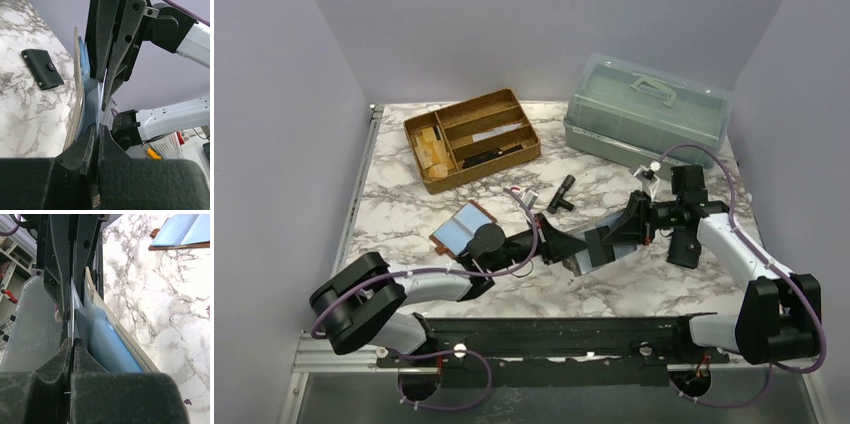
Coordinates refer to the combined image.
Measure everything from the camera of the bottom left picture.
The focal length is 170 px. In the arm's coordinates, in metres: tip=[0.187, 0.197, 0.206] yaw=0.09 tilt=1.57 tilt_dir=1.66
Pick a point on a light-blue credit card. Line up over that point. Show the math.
Light-blue credit card: pixel (110, 345)
Spot straight below the gripper: (159, 394)
Gap right in the picture ≈ 0.038 m, after correcting for the viewing angle (in raw pixels, the point is left of the landing spot)
Gap up in the picture ≈ -0.024 m, after correcting for the viewing angle (in raw pixels, the point is above the landing spot)
Picture right, in the arm's axes = (cos(yaw), sin(yaw)) = (cos(0.09), sin(0.09)) = (0.996, 0.090)
Picture up, in the arm's axes = (-sin(yaw), cos(yaw)) = (-0.090, 0.996)
Move = gap right × picture right + gap up × picture up = 0.038 × (0.996, 0.090) + (-0.024) × (-0.090, 0.996) = (0.040, -0.020) m
Target = tip + move = (0.187, 0.197) + (0.040, -0.020) = (0.227, 0.177) m
Length of the move = √(0.040² + (-0.020)²) = 0.045 m
Lined up to begin with (within 0.02 m)? 0.045 ≥ 0.02, so no
